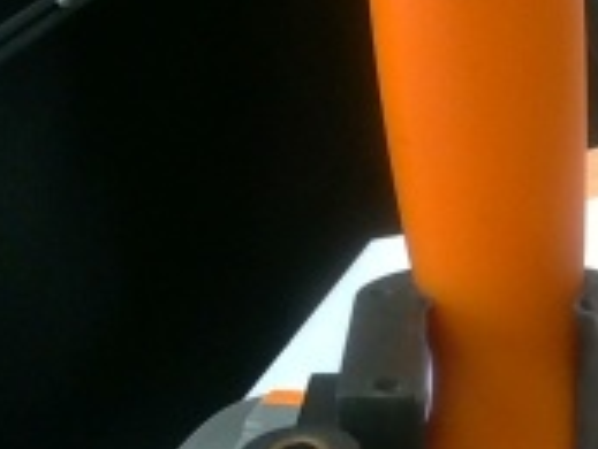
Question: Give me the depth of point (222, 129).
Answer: About 47.7 inches.

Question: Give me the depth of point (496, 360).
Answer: About 3.6 inches.

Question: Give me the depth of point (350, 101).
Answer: About 52.3 inches.

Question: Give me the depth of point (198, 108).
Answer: About 47.2 inches.

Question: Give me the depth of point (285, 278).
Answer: About 48.8 inches.

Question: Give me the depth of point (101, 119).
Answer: About 44.4 inches.

